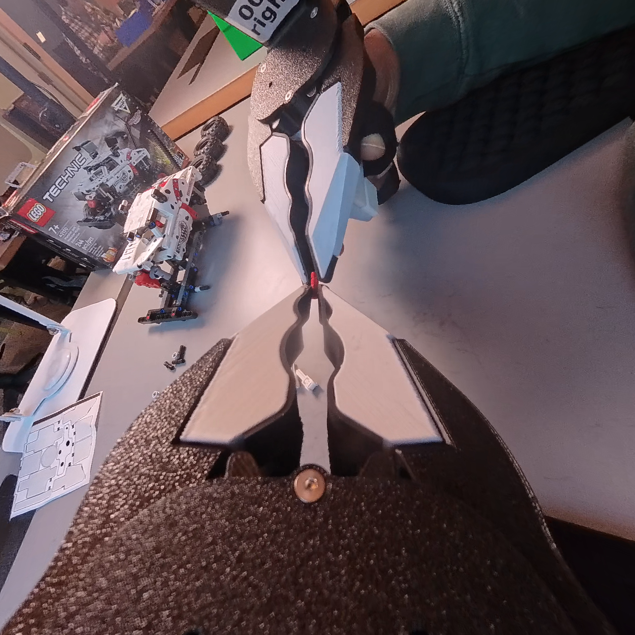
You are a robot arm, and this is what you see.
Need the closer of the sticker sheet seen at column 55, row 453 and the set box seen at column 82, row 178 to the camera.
the sticker sheet
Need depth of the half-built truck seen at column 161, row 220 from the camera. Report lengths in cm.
around 30.9 cm
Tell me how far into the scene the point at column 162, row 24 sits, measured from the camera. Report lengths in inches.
around 96.9 in
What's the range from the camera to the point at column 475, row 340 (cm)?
around 17.6 cm
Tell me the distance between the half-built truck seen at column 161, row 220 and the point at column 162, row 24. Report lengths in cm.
around 359.9 cm
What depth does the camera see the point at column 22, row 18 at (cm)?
around 294.6 cm
